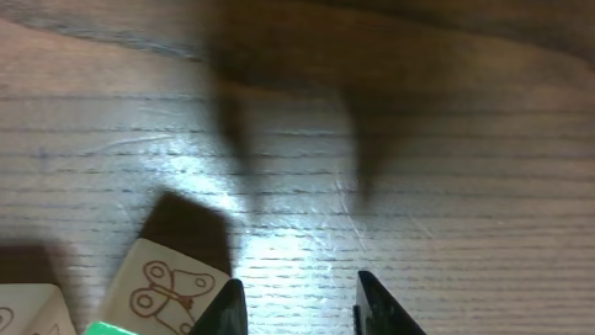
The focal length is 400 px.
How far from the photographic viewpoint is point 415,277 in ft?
0.389

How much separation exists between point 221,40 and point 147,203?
48mm

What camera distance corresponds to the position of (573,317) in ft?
0.416

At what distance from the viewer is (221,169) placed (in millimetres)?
102

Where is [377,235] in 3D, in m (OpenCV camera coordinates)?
(0.022, 0.019, 0.112)

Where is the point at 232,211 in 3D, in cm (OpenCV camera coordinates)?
(-1.8, 1.2, 10.8)

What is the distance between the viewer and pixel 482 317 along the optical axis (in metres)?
0.126

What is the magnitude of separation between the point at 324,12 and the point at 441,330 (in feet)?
0.339

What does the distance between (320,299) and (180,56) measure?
0.262ft

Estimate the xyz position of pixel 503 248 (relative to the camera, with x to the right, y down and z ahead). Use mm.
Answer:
(59, 23, 115)

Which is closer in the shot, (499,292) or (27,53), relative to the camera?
(27,53)

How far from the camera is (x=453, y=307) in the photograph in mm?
124

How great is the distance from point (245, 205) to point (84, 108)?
0.151 feet

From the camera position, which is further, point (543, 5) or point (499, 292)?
point (499, 292)

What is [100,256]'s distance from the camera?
0.113 metres

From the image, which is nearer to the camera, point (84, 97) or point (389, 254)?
point (84, 97)

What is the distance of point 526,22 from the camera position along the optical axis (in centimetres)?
8.9

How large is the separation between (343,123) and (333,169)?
0.012 metres

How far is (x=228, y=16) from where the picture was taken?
0.087m

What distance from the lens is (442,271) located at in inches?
4.64

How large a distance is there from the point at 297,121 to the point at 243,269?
47mm
